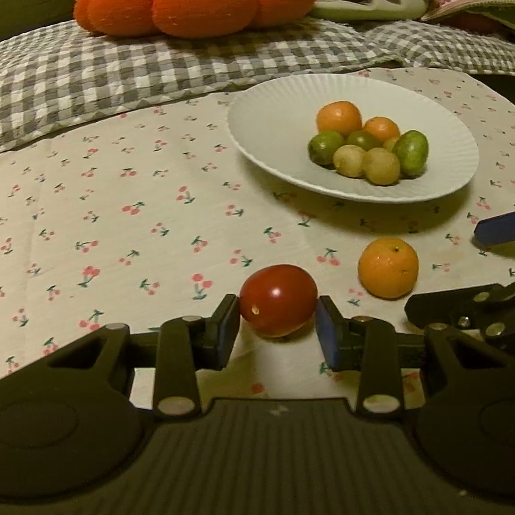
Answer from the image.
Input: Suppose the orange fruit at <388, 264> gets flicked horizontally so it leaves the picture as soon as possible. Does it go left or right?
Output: Right.
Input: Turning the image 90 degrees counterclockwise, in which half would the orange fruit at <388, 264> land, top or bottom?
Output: Top.
